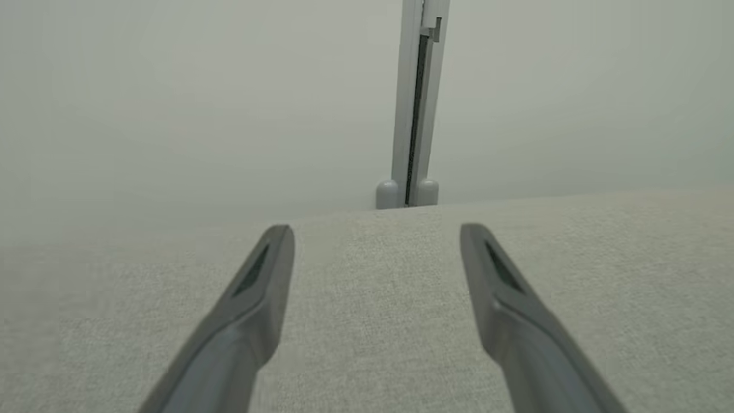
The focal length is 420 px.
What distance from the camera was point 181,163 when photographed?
0.650 meters

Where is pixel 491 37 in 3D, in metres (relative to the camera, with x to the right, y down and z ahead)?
(0.194, -0.263, 0.639)

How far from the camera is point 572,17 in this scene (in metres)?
0.643

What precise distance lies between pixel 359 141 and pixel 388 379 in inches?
19.99

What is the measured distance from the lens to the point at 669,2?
0.655 metres

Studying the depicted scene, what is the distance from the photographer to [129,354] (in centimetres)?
23.5

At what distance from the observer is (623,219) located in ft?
1.266

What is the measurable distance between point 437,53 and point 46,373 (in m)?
0.595

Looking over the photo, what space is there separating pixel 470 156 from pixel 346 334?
554 millimetres

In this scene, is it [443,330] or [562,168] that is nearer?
[443,330]

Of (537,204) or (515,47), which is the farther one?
(515,47)

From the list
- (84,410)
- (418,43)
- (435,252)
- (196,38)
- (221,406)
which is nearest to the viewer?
(221,406)

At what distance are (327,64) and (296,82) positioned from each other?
0.053 metres

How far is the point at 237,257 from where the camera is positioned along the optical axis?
12.75 inches

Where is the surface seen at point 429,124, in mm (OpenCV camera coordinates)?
(105, -137, 695)

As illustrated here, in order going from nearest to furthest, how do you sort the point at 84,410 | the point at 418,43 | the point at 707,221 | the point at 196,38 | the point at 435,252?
the point at 84,410 → the point at 435,252 → the point at 707,221 → the point at 196,38 → the point at 418,43

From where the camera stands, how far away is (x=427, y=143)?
0.713 meters

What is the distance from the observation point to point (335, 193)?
725 millimetres

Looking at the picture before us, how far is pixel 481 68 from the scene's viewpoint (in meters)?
0.662

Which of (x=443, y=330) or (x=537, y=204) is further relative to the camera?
(x=537, y=204)

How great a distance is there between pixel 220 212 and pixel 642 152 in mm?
801

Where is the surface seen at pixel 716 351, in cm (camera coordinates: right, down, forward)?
(21.0, 8.7, 23.5)

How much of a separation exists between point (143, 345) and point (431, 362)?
16.3 cm
